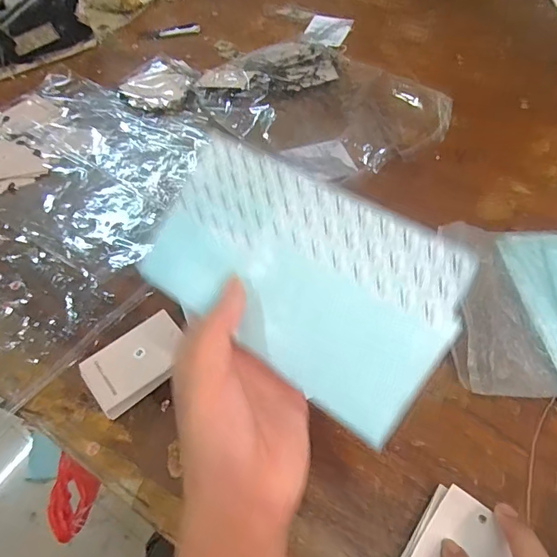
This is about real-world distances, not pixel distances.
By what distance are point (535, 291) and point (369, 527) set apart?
24.0 cm

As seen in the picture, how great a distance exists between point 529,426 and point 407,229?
0.232 m

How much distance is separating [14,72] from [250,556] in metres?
0.755

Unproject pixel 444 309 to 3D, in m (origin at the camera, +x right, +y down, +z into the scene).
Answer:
(0.072, 0.014, 0.188)

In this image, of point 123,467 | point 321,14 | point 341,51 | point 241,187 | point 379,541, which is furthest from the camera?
point 321,14

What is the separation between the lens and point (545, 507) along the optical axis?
299 mm

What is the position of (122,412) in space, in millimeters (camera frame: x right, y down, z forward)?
(-123, 106, 342)

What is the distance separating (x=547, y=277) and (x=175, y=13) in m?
0.753

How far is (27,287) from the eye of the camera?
423 millimetres

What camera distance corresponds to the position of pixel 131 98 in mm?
605

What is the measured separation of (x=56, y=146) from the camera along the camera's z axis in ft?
1.816

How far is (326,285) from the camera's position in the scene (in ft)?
0.696

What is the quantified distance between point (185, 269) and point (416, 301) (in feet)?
0.407

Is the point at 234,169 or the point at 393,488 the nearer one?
the point at 234,169

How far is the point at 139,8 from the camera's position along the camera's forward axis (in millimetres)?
780

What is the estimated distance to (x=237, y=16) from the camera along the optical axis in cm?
75.8

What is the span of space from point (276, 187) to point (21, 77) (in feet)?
2.155

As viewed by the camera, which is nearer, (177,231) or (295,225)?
(295,225)

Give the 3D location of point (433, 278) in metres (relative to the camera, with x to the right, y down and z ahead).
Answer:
(0.068, 0.000, 0.191)

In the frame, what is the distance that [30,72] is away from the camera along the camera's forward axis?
0.677 metres

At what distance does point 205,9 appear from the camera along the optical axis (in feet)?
2.567

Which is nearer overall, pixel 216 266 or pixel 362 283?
pixel 362 283

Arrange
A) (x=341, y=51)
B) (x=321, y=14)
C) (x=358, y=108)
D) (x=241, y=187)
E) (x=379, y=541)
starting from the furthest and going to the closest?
(x=321, y=14), (x=341, y=51), (x=358, y=108), (x=379, y=541), (x=241, y=187)
